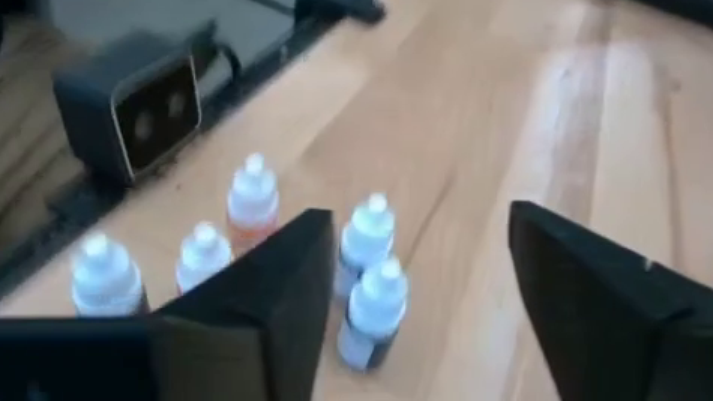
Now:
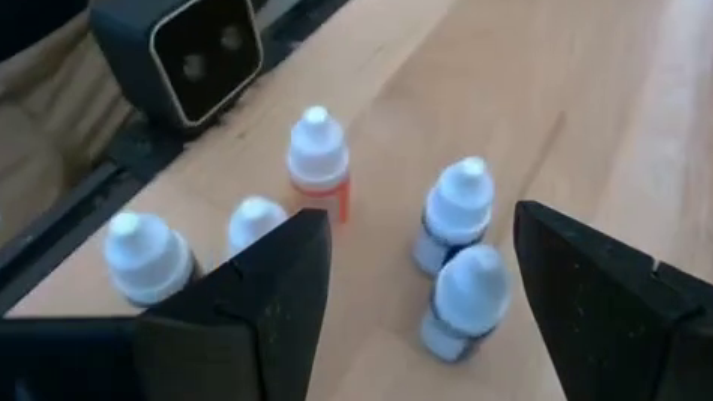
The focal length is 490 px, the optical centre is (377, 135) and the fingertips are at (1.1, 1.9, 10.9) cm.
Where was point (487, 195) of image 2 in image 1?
[389, 226]
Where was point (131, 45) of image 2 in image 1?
[92, 106]
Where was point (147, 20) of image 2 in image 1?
[110, 85]
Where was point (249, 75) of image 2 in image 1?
[186, 136]
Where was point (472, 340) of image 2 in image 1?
[378, 347]
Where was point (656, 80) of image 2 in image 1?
[523, 148]
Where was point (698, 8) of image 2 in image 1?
[555, 94]
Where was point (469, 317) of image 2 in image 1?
[379, 325]
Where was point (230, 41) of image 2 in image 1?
[175, 106]
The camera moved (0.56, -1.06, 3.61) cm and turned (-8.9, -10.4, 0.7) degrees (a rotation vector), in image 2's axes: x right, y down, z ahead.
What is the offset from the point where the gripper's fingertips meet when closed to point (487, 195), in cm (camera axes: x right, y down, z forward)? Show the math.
Same point in image 1: (389, 226)
Lens distortion: small
Without the rotation = (389, 226) rotated by (8.9, 10.4, -0.7) degrees = (479, 149)
Disparity in y = 149 - 195 = -46 px
Pixels from centre = 149 - 135 = 14 px
Depth = (focal length * move down - pixels from centre * move ahead) / disparity = (490 * (-1.06) - 14 * 3.61) / (-46) = (-519.4 - 50.54) / (-46) = -569.94 / (-46) = 12.4 cm
Right of the camera = (x - centre x) * depth / focal length = (487 - 377) * 12.4 / 490 = 2.8 cm
Down from the camera = (y - centre y) * depth / focal length = (195 - 135) * 12.4 / 490 = 1.5 cm
From the fingertips = (right, down, depth) - fingertips = (2.8, 1.5, 12.4) - (1.1, 1.9, 10.9) = (1.7, -0.4, 1.5) cm
Would the fingertips close on that exact spot? no
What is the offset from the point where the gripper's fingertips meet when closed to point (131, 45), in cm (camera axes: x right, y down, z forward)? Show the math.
Same point in image 1: (92, 106)
Lens distortion: small
Without the rotation = (92, 106) rotated by (8.9, 10.4, -0.7) degrees = (196, 37)
Disparity in x = 196 - 131 = 65 px
Pixels from centre = 196 - 377 = -181 px
Depth = (focal length * move right - pixels from centre * move ahead) / disparity = (490 * 0.56 - (-181) * 3.61) / 65 = (274.4 - (-653.41)) / 65 = 927.81 / 65 = 14.3 cm
Right of the camera = (x - centre x) * depth / focal length = (131 - 377) * 14.3 / 490 = -7.2 cm
Down from the camera = (y - centre y) * depth / focal length = (45 - 135) * 14.3 / 490 = -2.6 cm
From the fingertips = (right, down, depth) - fingertips = (-7.2, -2.6, 14.3) - (1.1, 1.9, 10.9) = (-8.3, -4.5, 3.4) cm
Would the fingertips close on that exact spot? no
